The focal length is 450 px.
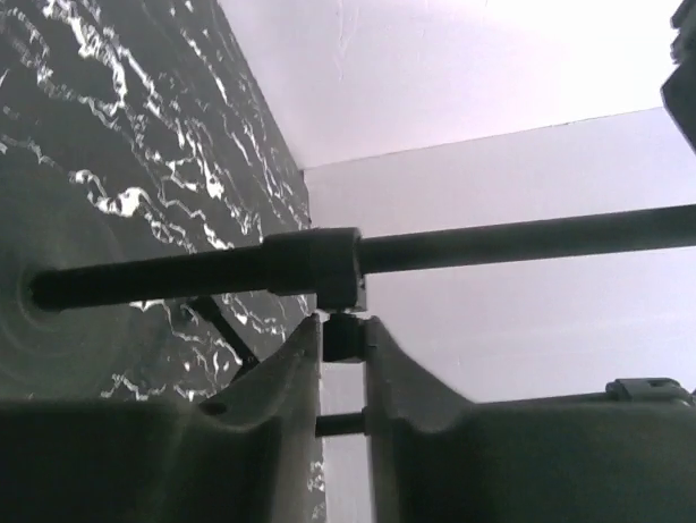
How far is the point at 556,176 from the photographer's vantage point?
0.814 metres

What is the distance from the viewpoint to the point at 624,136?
81.6 centimetres

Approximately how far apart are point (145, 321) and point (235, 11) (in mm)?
460

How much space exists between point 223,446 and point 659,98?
0.994m

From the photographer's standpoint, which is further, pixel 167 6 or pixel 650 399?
pixel 167 6

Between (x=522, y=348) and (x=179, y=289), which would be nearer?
(x=179, y=289)

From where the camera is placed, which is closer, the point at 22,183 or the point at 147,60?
the point at 22,183

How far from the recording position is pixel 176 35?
375 millimetres

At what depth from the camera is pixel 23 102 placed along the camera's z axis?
0.204m

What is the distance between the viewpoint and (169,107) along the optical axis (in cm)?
34.7

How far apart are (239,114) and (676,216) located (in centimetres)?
47.0

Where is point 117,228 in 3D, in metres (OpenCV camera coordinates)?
(-0.137, -0.019, 0.261)

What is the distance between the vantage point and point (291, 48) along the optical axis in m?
0.627

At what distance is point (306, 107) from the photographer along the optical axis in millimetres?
740

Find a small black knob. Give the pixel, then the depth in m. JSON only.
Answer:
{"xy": [344, 335], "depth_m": 0.139}

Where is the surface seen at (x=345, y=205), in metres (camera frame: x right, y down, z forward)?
(-0.006, -0.107, 0.864)

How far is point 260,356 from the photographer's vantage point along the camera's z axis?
18.52 inches

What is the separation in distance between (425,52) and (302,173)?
0.345 metres
